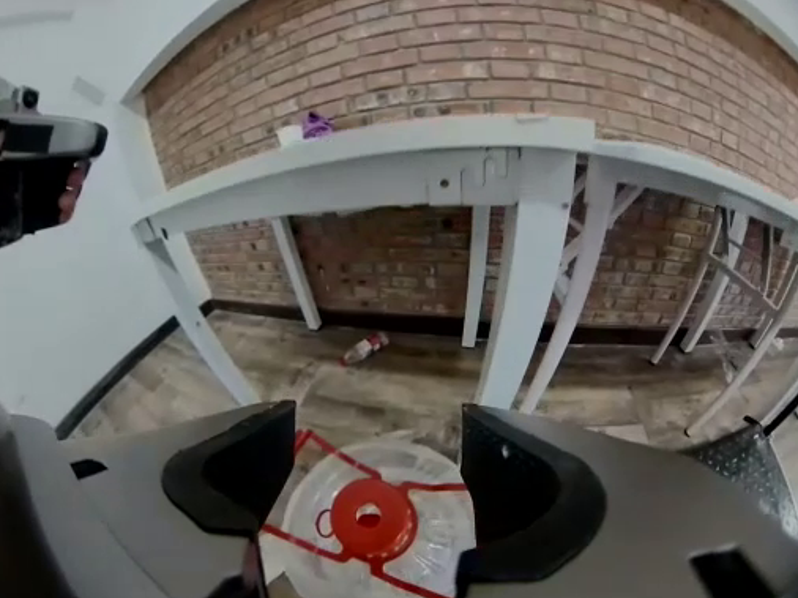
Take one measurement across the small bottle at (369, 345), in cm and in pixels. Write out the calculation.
Real size ~ 20.8 cm
Endpoints: (342, 362), (385, 336)
Apparent size = sqrt((385 - 342)**2 + (362 - 336)**2) = 50 px
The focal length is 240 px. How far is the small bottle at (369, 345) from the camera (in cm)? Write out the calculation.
Distance = focal length * real size / apparent size = 240 * 20.8 / 50 = 99.8 cm
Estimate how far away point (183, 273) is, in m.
1.22
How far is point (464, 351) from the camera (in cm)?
90.0
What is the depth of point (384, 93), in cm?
58.8
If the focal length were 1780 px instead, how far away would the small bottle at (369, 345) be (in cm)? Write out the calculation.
Distance = focal length * real size / apparent size = 1780 * 20.8 / 50 = 740.5 cm
